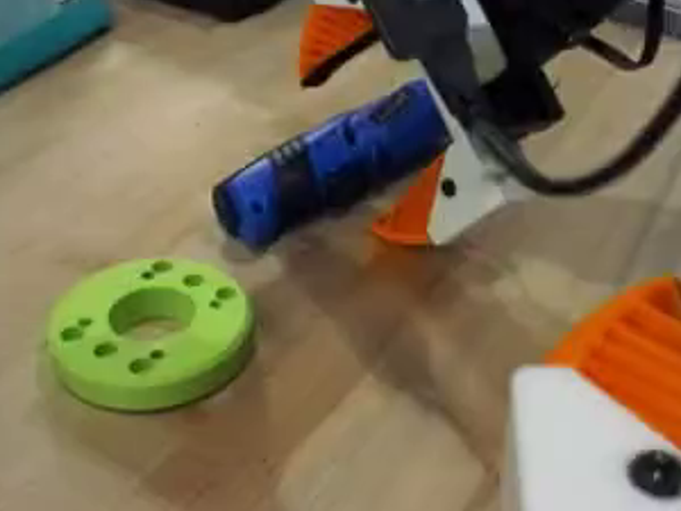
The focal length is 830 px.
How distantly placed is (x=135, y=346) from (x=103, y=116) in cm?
25.4

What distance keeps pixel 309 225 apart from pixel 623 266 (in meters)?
0.186

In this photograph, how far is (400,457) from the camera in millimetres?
356

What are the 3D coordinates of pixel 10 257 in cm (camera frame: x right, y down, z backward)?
(-16.9, 0.2, -46.4)

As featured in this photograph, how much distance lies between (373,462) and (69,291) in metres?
0.186

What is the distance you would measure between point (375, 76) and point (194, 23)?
0.169 meters

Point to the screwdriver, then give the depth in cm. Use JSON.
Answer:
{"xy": [323, 166], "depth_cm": 48.3}

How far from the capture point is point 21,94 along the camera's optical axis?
2.004 ft

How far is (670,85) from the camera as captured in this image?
67.4 centimetres

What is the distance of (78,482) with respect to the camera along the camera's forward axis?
0.348 meters

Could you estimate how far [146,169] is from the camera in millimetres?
536

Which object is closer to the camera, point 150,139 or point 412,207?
point 412,207

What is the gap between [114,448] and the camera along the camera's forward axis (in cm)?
36.2

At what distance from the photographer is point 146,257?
46.6 centimetres

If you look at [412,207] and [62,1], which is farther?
[62,1]

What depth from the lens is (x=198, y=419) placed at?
374 mm

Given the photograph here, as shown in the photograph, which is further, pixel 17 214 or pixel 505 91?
pixel 17 214

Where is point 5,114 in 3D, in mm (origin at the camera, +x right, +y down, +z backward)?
(-215, -92, -586)
